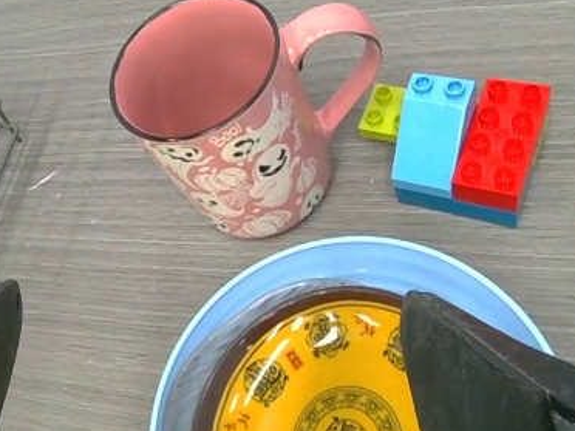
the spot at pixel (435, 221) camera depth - 38cm
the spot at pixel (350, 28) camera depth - 31cm
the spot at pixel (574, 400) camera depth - 9cm
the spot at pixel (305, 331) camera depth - 35cm
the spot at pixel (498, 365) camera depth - 10cm
